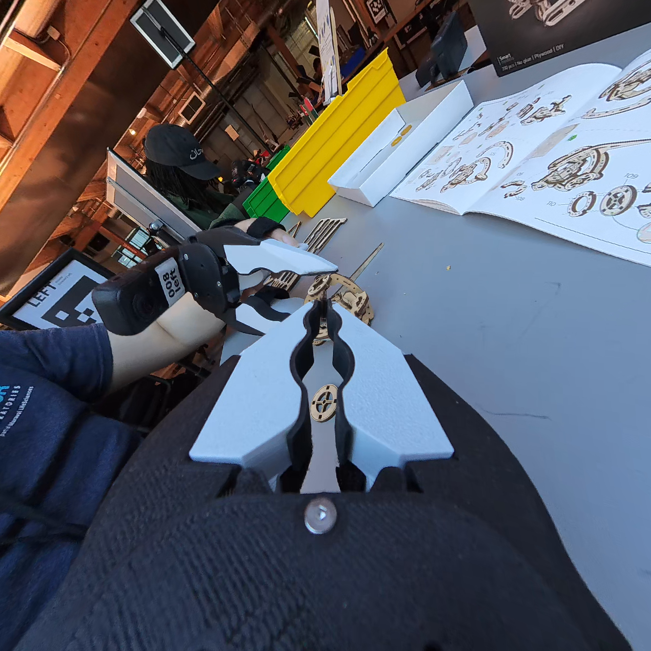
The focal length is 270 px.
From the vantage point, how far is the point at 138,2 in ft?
10.858

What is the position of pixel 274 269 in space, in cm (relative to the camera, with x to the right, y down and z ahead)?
(-4.2, -4.5, 22.2)

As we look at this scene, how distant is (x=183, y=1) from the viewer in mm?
3480

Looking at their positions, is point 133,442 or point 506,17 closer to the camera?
point 506,17

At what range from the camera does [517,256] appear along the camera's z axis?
17.0 centimetres

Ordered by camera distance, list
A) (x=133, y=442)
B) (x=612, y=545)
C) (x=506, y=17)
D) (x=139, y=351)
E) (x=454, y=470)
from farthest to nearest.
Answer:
(x=139, y=351) → (x=133, y=442) → (x=506, y=17) → (x=612, y=545) → (x=454, y=470)

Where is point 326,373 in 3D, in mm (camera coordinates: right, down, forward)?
(1, 41, 233)

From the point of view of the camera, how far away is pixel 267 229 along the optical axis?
0.262 m

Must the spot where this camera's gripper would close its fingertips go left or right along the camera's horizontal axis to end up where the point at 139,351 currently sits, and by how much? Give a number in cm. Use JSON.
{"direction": "left", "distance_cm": 28.8}

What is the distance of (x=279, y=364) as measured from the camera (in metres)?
0.091

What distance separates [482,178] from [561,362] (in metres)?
0.178

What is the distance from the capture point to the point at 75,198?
4.271 meters

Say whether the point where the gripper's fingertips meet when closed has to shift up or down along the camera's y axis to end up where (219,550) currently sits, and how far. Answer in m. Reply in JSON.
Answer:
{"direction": "down", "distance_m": 0.051}

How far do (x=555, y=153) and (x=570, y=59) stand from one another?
17.0 centimetres

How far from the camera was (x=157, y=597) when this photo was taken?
0.135ft

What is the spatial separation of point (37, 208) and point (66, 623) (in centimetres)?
620.8

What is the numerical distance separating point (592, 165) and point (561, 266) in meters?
0.070

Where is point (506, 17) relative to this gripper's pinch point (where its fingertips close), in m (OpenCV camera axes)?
(0.186, -0.301, 0.125)

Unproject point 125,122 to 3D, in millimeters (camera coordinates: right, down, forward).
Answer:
(-2919, -2958, 3982)

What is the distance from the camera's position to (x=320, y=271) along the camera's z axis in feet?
0.682

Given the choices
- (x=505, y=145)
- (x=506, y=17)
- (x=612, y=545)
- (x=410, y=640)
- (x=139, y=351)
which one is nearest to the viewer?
(x=410, y=640)

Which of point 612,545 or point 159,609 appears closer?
point 159,609

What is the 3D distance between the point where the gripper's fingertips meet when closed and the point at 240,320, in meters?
0.145

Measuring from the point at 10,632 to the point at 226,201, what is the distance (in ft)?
4.267

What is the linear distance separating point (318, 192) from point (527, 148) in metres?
0.381

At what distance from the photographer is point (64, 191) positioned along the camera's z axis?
162.93 inches

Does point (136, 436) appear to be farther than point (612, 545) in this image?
Yes
